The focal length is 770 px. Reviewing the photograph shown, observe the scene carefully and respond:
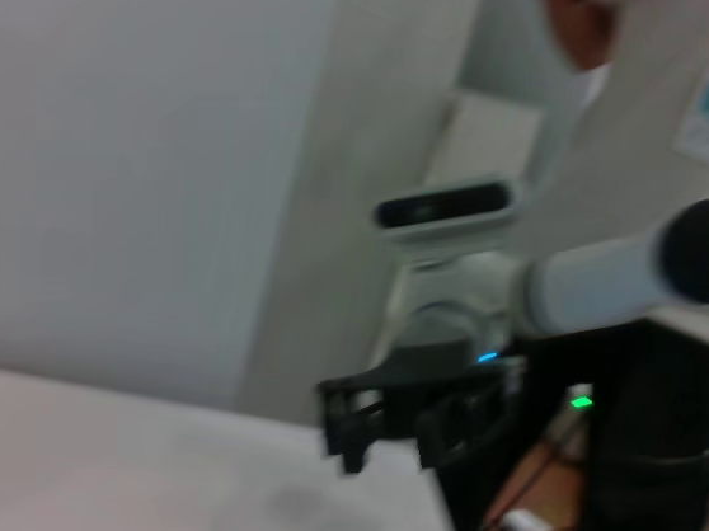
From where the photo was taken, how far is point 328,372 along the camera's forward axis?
1.945 metres

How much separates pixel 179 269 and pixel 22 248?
0.148m

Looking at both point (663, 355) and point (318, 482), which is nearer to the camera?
point (318, 482)

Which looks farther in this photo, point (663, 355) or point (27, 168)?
point (663, 355)

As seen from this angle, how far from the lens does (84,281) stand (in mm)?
768

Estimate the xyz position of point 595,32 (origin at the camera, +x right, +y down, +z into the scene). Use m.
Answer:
(0.308, -0.299, 1.003)

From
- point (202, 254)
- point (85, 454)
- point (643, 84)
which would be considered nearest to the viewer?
point (85, 454)

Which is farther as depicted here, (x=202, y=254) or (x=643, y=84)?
(x=643, y=84)

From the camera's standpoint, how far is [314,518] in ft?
2.041

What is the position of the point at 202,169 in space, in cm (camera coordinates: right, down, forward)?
(-15.0, -9.5, 76.9)

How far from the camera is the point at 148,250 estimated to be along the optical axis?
0.776 metres

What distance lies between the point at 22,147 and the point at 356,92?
1.098m

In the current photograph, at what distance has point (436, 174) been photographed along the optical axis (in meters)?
1.806

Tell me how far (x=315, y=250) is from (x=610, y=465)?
921mm

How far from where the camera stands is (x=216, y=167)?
772 millimetres

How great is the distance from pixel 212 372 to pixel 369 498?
24.2 centimetres

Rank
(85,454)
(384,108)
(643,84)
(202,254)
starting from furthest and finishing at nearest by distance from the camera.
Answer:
(384,108) → (643,84) → (202,254) → (85,454)

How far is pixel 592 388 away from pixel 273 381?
0.960 meters

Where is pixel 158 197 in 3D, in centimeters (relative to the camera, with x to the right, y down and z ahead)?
(-19.3, -6.7, 76.5)

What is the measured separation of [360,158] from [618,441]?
0.931 m

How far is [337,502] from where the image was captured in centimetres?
65.4

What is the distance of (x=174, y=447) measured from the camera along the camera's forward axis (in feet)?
2.225

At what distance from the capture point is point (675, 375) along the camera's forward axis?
1029mm
